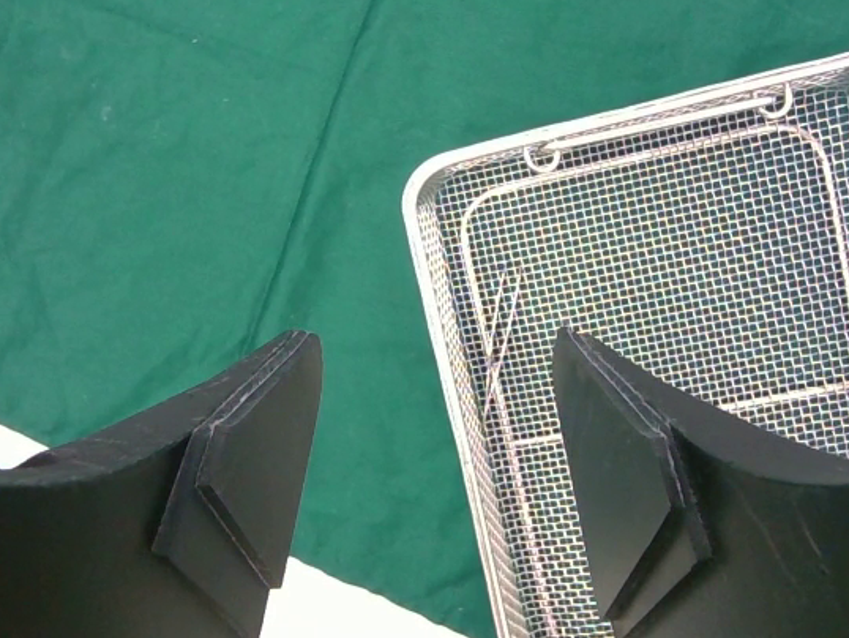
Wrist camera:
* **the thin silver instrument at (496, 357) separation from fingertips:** 23 cm.
